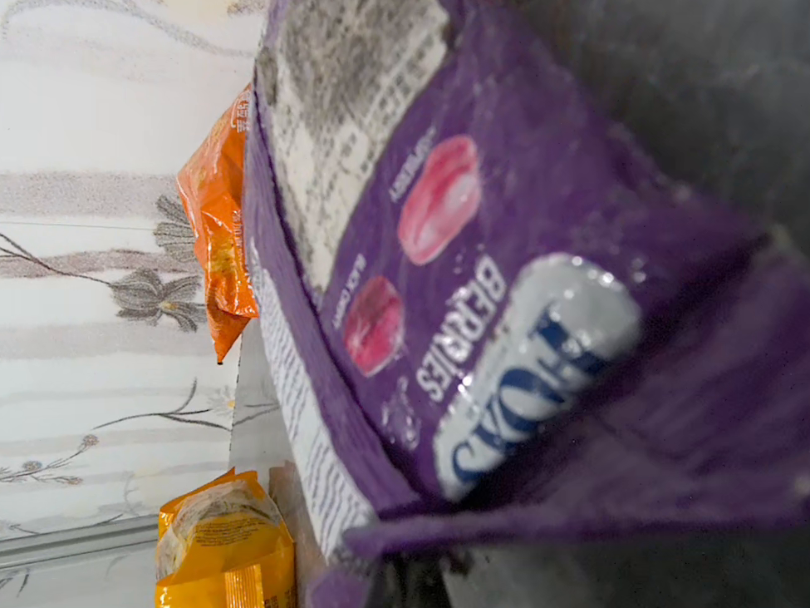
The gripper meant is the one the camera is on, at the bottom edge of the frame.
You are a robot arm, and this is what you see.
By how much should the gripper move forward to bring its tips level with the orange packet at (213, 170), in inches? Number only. 9.7
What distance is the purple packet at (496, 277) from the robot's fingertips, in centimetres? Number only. 6.0
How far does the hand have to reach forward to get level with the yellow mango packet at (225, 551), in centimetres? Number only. 13.6
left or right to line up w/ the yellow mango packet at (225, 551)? left
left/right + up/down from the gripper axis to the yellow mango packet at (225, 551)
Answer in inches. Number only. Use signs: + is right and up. -3.6, -6.5
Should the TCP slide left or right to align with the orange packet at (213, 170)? left
